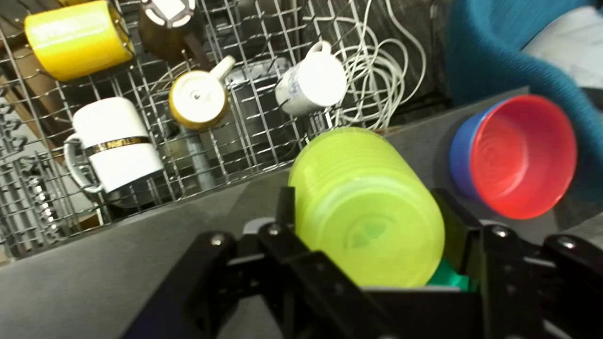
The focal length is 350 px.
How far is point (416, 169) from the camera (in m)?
0.374
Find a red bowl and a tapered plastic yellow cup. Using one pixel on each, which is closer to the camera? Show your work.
Red bowl: pixel (527, 155), depth ~ 38.3 cm
Tapered plastic yellow cup: pixel (367, 207), depth ~ 13.6 cm
Comparison: 13.6 < 38.3
Closer: tapered plastic yellow cup
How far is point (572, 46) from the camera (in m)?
0.876
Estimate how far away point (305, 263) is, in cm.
9.4
